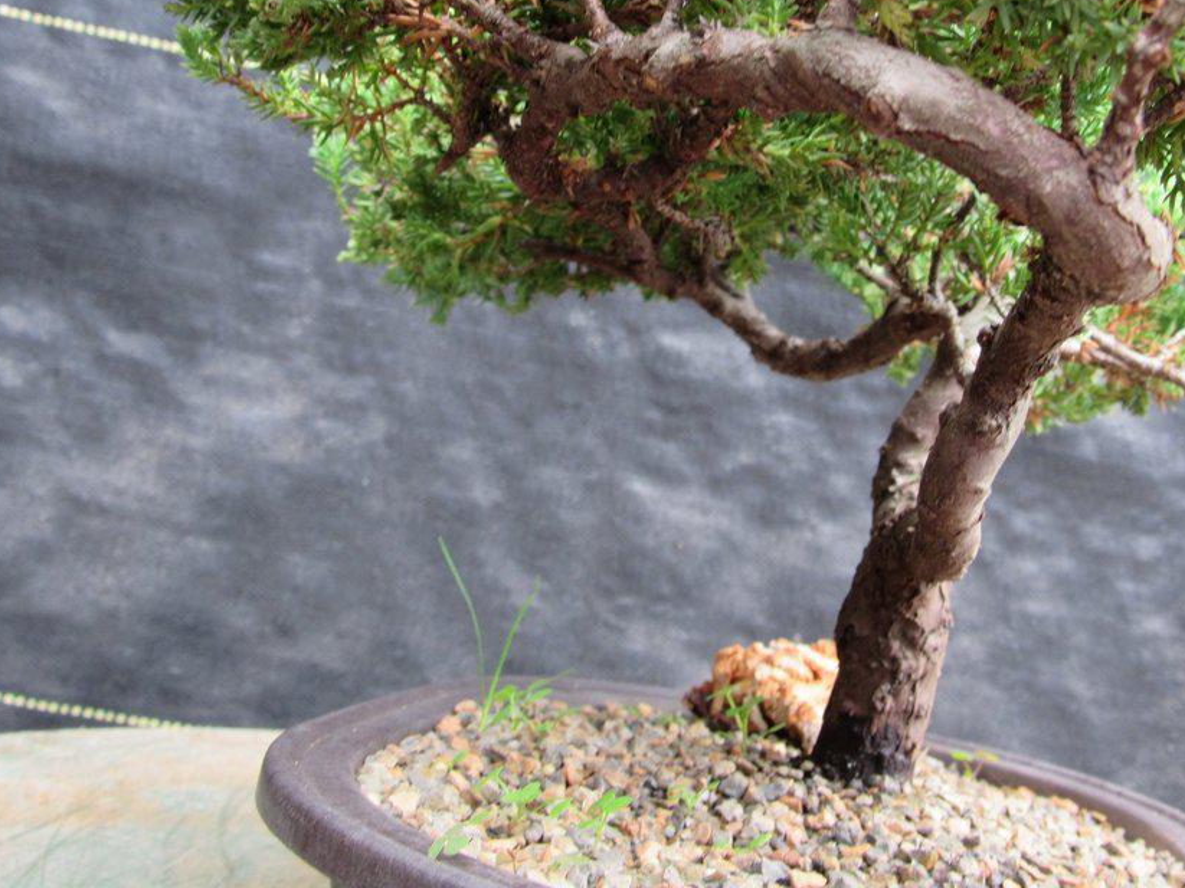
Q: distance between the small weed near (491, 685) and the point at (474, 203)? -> Looks like 0.147 metres.
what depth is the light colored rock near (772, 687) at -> Close to 0.626 metres.
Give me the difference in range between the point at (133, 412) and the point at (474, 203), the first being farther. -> It's 0.221 metres farther away.
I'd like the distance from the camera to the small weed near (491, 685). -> It's roughly 0.622 metres from the lens.
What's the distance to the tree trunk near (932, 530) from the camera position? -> The tree trunk near (932, 530) sits about 0.546 metres away.
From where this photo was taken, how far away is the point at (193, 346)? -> That's 0.829 metres.
